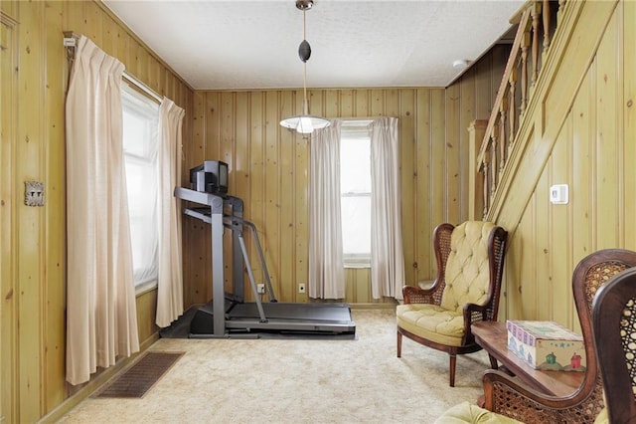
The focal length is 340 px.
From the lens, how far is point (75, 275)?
83.6 inches

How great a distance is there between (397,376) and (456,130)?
293 centimetres

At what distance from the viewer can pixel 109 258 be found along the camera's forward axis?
237 cm

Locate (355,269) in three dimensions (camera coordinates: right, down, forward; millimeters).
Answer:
(459, 704, 4188)

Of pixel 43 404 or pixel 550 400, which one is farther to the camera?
pixel 43 404

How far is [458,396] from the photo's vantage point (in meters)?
2.25

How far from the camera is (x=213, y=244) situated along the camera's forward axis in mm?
3412

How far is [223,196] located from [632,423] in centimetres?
353

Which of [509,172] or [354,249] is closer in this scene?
[509,172]

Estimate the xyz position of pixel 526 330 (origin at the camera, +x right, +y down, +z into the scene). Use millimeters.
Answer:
(1005, 573, 1640)

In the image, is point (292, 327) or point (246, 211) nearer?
point (292, 327)

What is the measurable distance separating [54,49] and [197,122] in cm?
219

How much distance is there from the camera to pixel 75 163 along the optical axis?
6.97 feet

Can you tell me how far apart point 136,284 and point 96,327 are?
74 centimetres

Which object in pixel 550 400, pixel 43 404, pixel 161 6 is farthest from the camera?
pixel 161 6

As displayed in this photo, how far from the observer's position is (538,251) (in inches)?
88.1

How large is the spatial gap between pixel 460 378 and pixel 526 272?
0.90 meters

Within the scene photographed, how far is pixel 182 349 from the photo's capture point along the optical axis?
10.0 ft

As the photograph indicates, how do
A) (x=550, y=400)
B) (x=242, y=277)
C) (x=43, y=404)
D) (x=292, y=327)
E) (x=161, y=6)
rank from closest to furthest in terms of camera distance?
(x=550, y=400) < (x=43, y=404) < (x=161, y=6) < (x=292, y=327) < (x=242, y=277)

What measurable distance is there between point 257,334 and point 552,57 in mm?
3210

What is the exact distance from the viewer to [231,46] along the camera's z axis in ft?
10.0

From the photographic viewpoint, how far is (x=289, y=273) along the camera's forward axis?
4.21m

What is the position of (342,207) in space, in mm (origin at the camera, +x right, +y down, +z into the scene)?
(300, -55, 4191)
